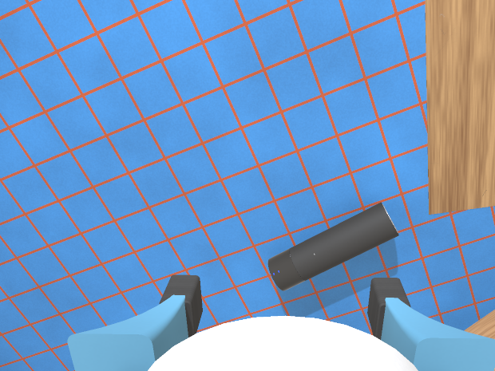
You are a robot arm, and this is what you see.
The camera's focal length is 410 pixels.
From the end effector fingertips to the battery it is 4.9cm.
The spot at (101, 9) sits 14.0cm from the gripper's fingertips.
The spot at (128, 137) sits 10.6cm from the gripper's fingertips.
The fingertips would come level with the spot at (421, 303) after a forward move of 6.0cm.
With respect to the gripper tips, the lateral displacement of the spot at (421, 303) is 7.7cm right.
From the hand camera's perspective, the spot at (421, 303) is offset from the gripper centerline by 5.3cm down.
